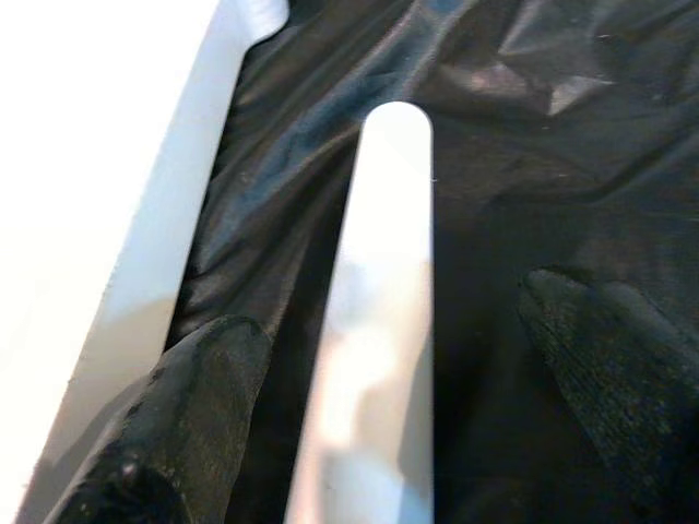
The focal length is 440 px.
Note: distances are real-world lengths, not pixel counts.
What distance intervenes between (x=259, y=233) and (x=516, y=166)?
0.292 feet

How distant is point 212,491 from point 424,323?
0.06m

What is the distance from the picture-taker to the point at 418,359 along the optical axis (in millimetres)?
104

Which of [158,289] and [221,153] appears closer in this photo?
[158,289]

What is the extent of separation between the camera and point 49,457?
77mm

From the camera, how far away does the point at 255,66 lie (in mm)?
175

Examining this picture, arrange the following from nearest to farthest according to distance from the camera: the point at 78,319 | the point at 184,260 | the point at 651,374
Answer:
1. the point at 651,374
2. the point at 78,319
3. the point at 184,260

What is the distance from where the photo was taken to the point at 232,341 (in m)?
0.08

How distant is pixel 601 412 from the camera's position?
75 mm

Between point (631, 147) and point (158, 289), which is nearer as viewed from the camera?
point (158, 289)

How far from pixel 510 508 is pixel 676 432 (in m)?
0.04

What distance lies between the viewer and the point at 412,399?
0.323 feet

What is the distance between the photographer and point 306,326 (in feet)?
0.42

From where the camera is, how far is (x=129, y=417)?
0.06 m

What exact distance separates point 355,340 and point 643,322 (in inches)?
2.24

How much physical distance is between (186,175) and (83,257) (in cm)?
4.1

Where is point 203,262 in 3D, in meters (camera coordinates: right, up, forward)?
(-0.044, -0.002, 0.132)

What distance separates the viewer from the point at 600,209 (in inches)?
5.49

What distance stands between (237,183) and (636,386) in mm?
122

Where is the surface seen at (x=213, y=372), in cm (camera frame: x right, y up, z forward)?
(-2.2, -1.9, 7.2)

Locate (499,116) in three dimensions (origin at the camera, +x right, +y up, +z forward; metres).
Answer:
(0.056, 0.052, 0.164)

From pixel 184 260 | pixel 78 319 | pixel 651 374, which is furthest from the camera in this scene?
pixel 184 260

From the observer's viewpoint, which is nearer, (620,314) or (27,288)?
(620,314)
